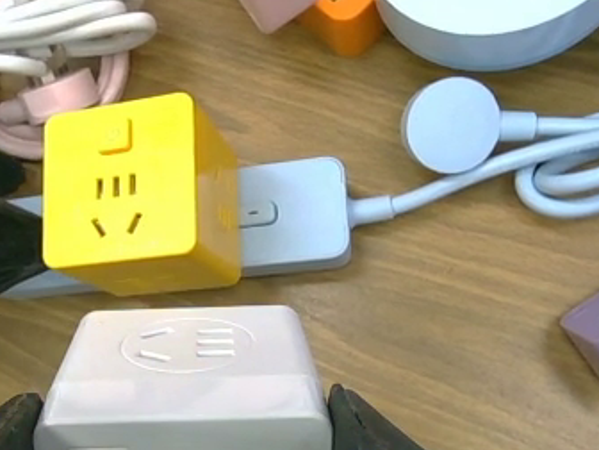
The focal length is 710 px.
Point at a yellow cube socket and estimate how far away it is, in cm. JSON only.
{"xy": [139, 174], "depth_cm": 24.6}
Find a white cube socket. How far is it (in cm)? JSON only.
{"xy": [182, 436], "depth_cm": 13.4}
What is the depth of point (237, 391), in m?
0.142
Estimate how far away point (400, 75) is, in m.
0.314
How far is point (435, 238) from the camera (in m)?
0.300
